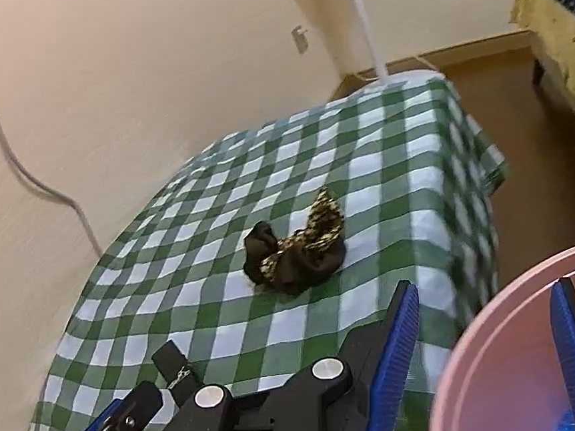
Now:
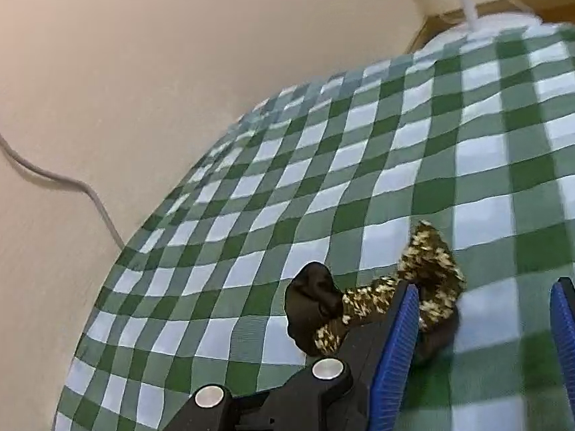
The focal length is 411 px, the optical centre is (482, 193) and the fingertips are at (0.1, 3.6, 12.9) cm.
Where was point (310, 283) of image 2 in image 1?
[259, 231]
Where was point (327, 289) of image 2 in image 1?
[269, 234]
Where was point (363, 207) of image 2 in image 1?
[290, 203]
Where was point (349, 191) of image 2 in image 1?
[280, 197]
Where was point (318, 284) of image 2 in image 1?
[264, 231]
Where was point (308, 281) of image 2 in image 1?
[258, 231]
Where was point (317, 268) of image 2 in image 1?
[263, 223]
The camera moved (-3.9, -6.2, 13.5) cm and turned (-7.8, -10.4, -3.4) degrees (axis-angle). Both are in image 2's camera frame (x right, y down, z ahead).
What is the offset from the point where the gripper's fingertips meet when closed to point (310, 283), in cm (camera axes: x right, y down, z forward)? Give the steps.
Same point in image 1: (259, 231)
Lens distortion: significant, but it mostly cancels in the depth
With the camera's turn undone = (259, 231) rotated by (7.8, 10.4, 3.4) degrees = (348, 164)
Shift in y = 164 - 283 = -119 px
Pixels from centre = 164 - 193 = -29 px
Depth = (focal length · move down - pixels from centre · move ahead) / shift = (411 · (-6.2) - (-29) · 13.5) / (-119) = (-2548.2 - (-391.5)) / (-119) = -2156.7 / (-119) = 18.1 cm
Right of the camera ≈ -8.2 cm
Down from the camera ≈ 4.3 cm
From the fingertips = (right, down, depth) - fingertips = (-8.2, 4.3, 18.1) - (0.1, 3.6, 12.9) = (-8.3, 0.7, 5.2) cm
Is that point where the fingertips would close? no
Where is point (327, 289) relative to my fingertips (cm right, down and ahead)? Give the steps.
Same point in image 1: (269, 234)
Lens distortion: significant, but it mostly cancels in the depth
With the camera's turn undone = (269, 234) rotated by (7.8, 10.4, 3.4) degrees = (357, 167)
Shift in y = 167 - 289 = -122 px
Pixels from centre = 167 - 193 = -26 px
Depth = (focal length · move down - pixels from centre · move ahead) / shift = (411 · (-6.2) - (-26) · 13.5) / (-122) = (-2548.2 - (-351)) / (-122) = -2197.2 / (-122) = 18.0 cm
Right of the camera ≈ -7.3 cm
Down from the camera ≈ 4.5 cm
From the fingertips = (right, down, depth) - fingertips = (-7.3, 4.5, 18.0) - (0.1, 3.6, 12.9) = (-7.4, 0.9, 5.1) cm
Is that point where the fingertips would close? no
